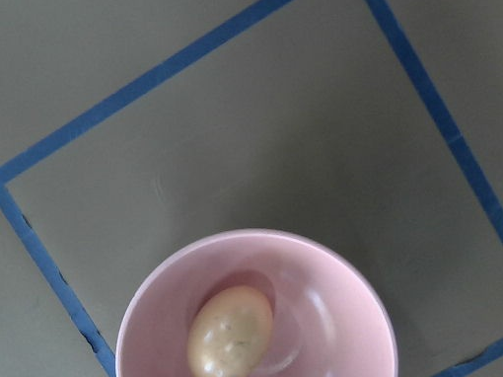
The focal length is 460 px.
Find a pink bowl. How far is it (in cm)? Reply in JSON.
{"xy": [340, 293], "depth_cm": 23.7}
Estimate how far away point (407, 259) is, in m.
0.264
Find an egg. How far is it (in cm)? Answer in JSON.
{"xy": [229, 336], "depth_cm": 24.4}
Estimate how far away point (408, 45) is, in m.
0.252
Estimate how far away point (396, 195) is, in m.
0.261
